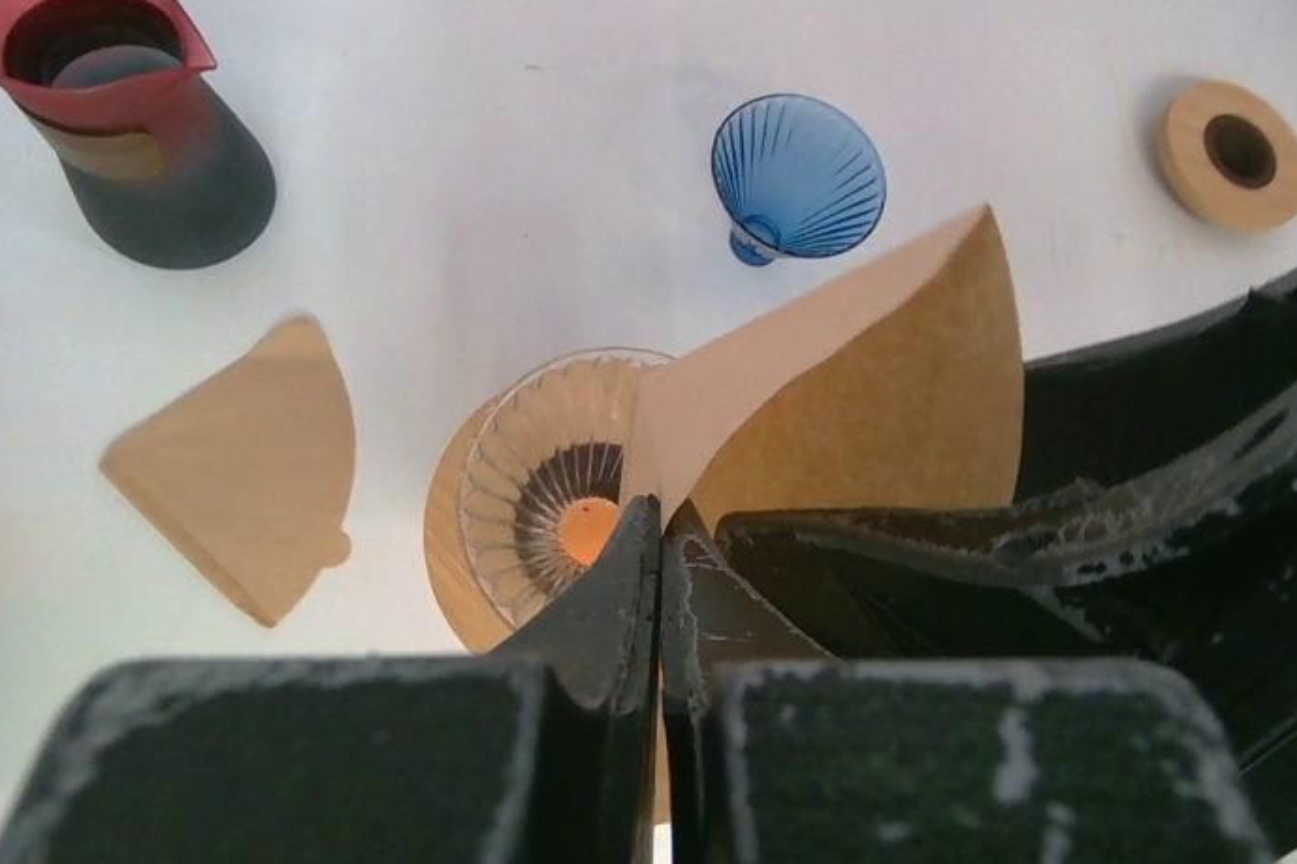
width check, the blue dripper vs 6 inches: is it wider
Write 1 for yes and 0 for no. 0
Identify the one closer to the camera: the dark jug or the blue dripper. The dark jug
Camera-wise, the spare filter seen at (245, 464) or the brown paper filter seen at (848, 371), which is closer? The brown paper filter
